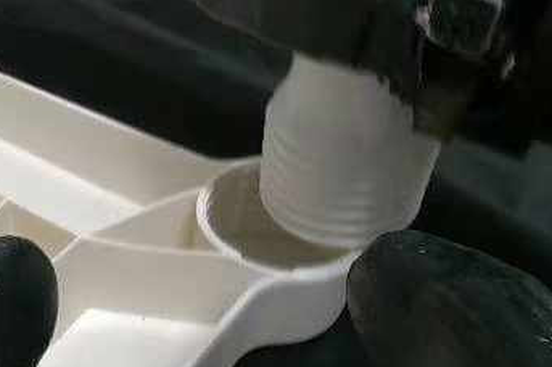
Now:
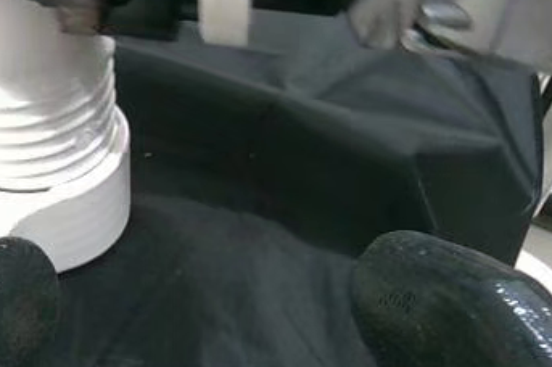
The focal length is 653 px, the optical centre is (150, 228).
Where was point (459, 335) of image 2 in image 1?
on the gripper
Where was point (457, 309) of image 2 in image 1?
on the gripper
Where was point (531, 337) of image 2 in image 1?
on the gripper
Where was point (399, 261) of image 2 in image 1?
on the gripper
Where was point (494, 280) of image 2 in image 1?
on the gripper
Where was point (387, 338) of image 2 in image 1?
on the gripper
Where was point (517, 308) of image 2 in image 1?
on the gripper
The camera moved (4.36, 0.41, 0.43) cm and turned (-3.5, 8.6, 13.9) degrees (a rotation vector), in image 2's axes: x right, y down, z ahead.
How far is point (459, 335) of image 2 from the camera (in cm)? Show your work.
Same point in image 1: it moves with the camera, so can't triangulate
Depth by eye ≈ 7.2 cm
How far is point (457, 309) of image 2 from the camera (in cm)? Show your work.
Same point in image 1: it moves with the camera, so can't triangulate
Depth by eye ≈ 7.3 cm
